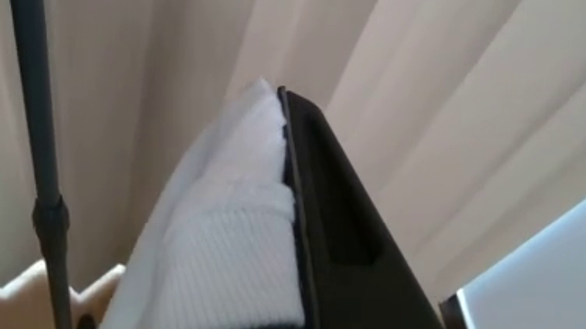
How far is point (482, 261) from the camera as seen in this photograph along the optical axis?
4.233 feet

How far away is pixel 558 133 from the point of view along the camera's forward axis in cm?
88.9

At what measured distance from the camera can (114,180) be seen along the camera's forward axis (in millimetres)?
935

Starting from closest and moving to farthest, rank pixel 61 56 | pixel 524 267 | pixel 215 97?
pixel 61 56
pixel 215 97
pixel 524 267

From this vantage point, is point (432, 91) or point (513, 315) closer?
point (432, 91)

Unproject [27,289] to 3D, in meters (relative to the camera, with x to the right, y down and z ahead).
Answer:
(-0.666, 0.315, 1.223)

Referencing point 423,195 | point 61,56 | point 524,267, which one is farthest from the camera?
point 524,267

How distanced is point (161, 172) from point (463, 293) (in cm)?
91.6

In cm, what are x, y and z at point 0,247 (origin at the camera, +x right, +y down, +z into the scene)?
(-63.3, 18.1, 104.4)

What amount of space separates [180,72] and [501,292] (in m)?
0.972

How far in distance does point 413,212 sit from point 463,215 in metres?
0.107

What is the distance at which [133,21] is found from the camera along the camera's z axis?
2.152ft

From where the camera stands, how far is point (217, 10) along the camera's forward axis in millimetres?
656

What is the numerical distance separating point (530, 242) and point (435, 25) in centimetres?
70.9

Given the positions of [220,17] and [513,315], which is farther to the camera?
[513,315]

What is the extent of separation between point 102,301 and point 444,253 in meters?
0.835

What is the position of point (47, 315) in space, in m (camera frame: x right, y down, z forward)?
(-0.600, 0.372, 1.201)

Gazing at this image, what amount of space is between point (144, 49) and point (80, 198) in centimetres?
36.7

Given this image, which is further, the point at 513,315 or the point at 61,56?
the point at 513,315

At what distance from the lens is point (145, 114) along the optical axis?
812mm

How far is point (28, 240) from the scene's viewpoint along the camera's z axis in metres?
1.095

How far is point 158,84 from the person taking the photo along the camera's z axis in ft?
2.501

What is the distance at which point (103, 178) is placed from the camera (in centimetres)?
90.9
